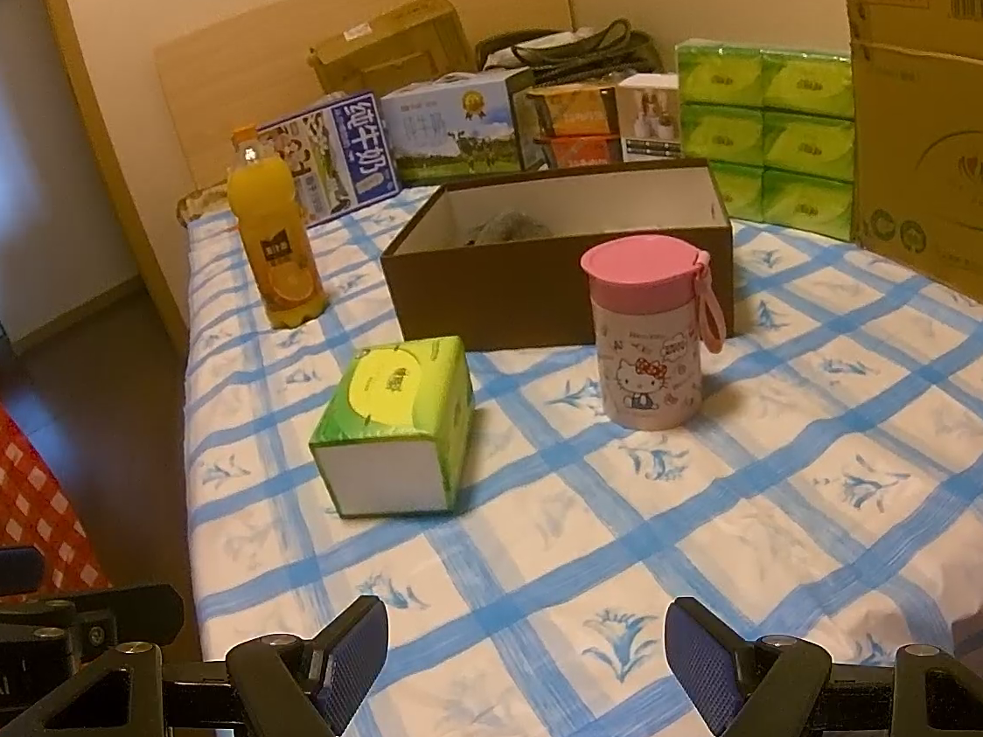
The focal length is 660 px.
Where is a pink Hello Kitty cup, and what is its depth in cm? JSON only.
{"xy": [647, 334], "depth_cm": 48.0}
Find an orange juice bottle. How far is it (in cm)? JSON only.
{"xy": [275, 242], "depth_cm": 75.6}
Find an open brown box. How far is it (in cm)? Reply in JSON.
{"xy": [564, 251], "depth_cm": 58.3}
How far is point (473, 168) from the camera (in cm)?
116.9
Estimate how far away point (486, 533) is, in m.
0.471
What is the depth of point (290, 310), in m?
0.811
